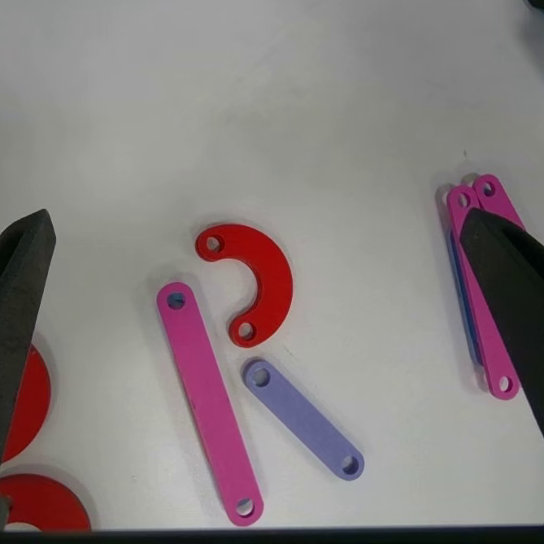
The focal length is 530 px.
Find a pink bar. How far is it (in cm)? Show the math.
Pixel: (177, 302)
Opposite edges: (191, 410), (229, 397)
Apparent size = sqrt((229 - 191)**2 + (410 - 397)**2) = 40 px
Actual size ~ 2.1 cm
Distance = focal length * actual size / apparent size = 530 * 2.1 / 40 = 27.8 cm
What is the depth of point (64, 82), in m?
0.285
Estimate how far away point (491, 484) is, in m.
0.310
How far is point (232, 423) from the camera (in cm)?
27.4
